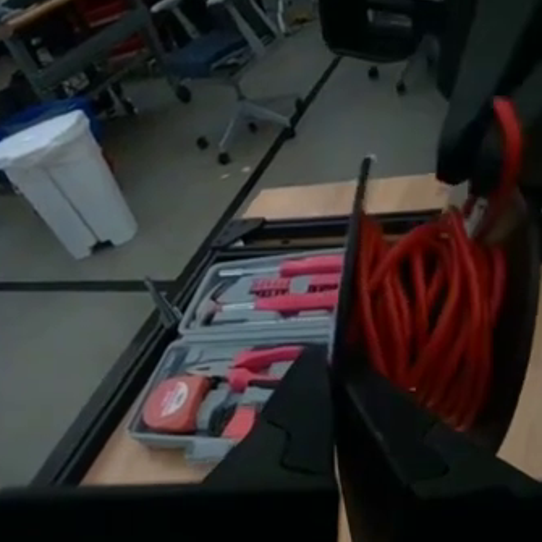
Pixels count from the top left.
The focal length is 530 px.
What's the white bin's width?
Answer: 0.39 m.
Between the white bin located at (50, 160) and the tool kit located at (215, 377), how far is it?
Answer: 2.13 m.
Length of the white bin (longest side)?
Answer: 0.62 m.
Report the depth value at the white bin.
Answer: 2.29 m.
